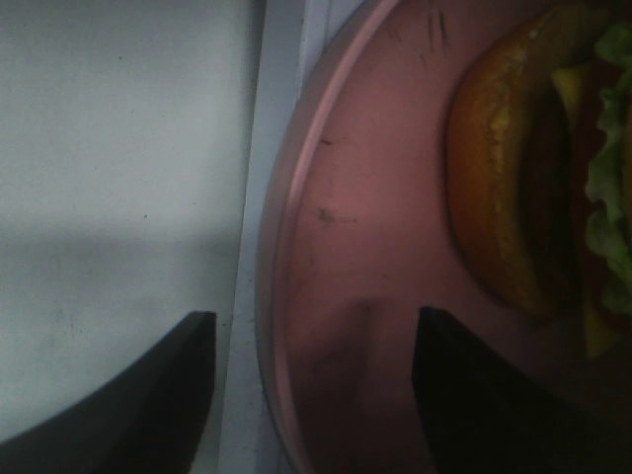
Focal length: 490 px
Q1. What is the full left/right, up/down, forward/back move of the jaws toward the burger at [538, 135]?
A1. 7.1 cm right, 4.0 cm up and 5.3 cm forward from the fingertips.

